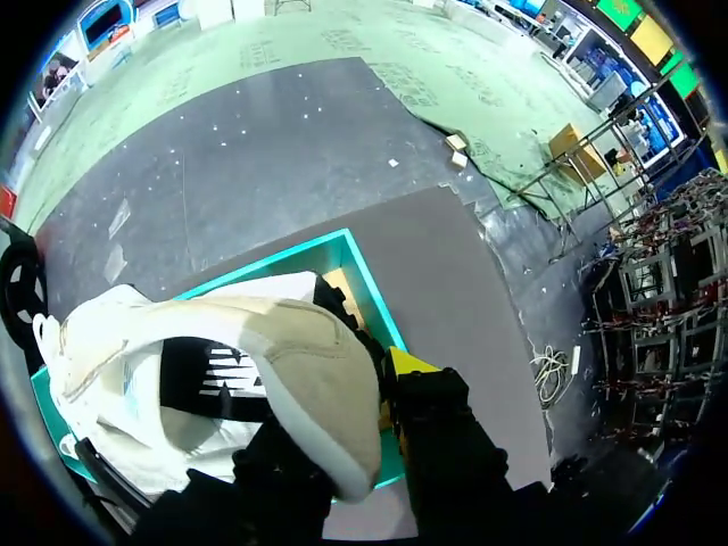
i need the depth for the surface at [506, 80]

approximately 209.4 centimetres

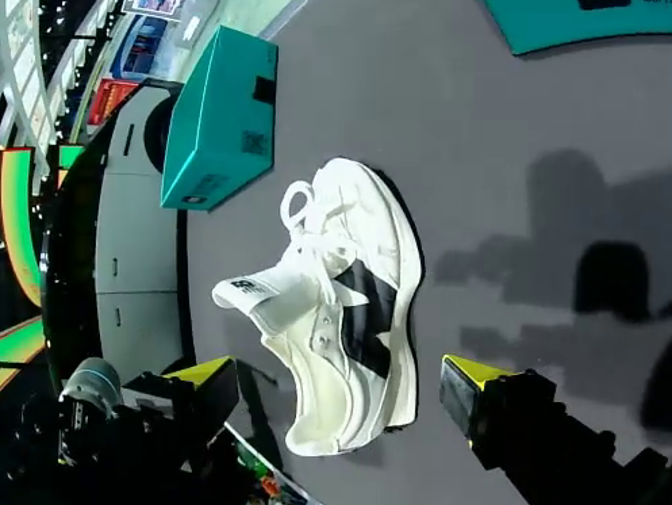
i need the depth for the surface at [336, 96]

approximately 35.7 centimetres

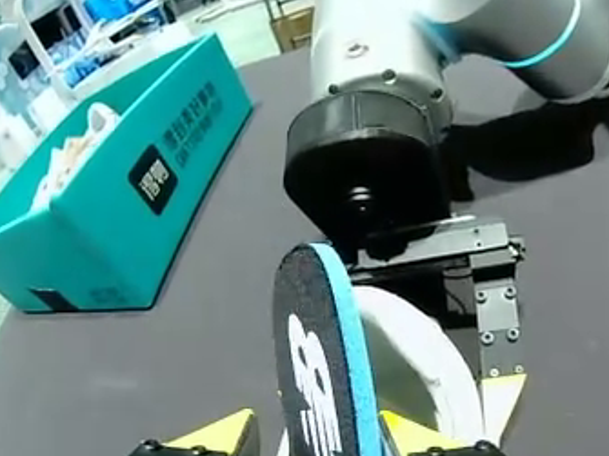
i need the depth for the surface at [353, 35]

approximately 23.6 centimetres

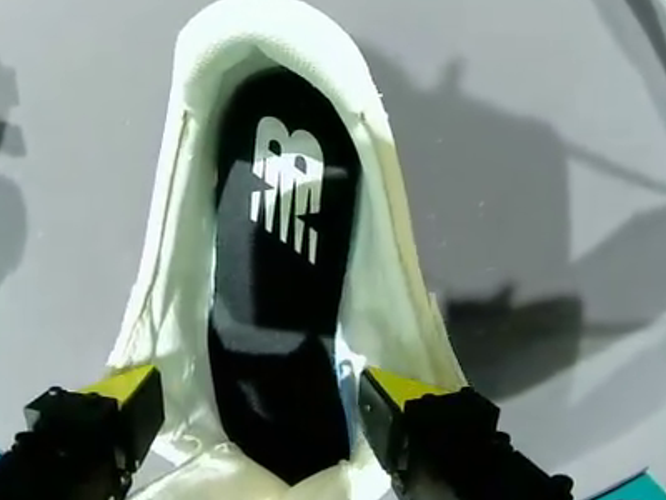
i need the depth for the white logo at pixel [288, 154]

approximately 14.3 centimetres

